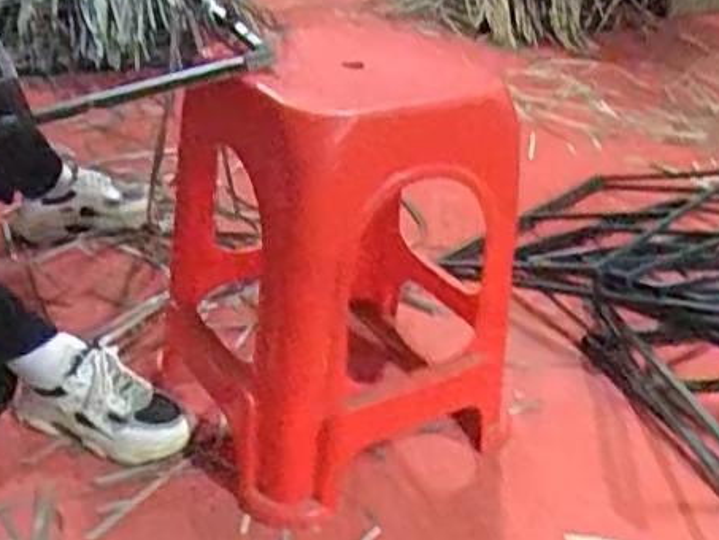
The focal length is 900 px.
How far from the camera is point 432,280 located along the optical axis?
4.813 feet

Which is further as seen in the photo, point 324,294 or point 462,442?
point 462,442

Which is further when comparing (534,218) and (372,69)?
(534,218)

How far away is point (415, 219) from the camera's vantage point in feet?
4.86

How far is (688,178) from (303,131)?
42.87 inches

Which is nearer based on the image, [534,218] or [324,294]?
[324,294]

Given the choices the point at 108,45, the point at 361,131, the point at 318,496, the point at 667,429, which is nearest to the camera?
the point at 361,131

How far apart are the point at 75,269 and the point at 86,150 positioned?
1.289 ft

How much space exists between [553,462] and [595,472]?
2.21 inches

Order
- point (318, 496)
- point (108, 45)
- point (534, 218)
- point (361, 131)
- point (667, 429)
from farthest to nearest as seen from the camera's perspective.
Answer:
point (108, 45) > point (534, 218) > point (667, 429) > point (318, 496) > point (361, 131)

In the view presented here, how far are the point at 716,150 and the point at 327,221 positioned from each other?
1.56 m

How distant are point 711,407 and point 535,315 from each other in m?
0.34

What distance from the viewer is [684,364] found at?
1423 mm

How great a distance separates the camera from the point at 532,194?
86.30 inches

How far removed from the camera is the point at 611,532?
43.09 inches

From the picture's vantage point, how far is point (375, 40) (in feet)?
3.34

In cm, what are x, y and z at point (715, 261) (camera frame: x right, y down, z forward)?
(58.7, -1.4, 148.9)

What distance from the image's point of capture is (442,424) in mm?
1180

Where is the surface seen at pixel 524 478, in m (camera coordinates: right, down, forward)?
(0.214, 0.271, 1.168)

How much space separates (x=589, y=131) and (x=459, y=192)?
2.131ft

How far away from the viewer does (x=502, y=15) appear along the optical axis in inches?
109.74

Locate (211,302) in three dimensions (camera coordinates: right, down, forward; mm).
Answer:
(-242, 53, 1465)

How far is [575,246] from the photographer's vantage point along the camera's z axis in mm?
1660
